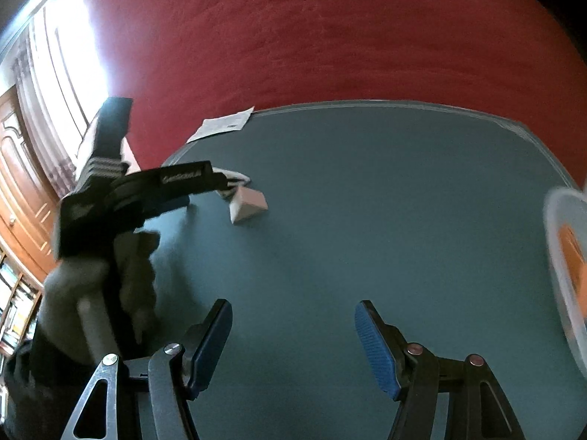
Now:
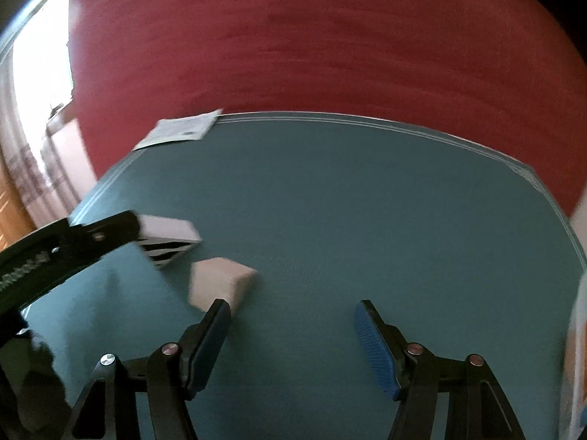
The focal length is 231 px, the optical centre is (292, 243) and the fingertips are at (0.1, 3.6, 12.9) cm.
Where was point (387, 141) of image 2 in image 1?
[386, 118]
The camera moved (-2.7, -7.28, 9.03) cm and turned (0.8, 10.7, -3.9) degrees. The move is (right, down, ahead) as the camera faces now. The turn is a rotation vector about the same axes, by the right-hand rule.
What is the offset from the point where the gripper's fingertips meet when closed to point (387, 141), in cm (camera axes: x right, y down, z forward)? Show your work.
Match in image 1: (386, 118)
Lens distortion: too large to triangulate
Depth by eye ~ 25.7 cm
Right of the camera ~ 12.2 cm
Down from the camera ~ -13.1 cm
Offset = (right, down, depth) - fingertips = (12.2, -13.1, 25.7) - (0.1, 3.6, 12.9) = (12.1, -16.7, 12.8) cm
Between the fingers? no
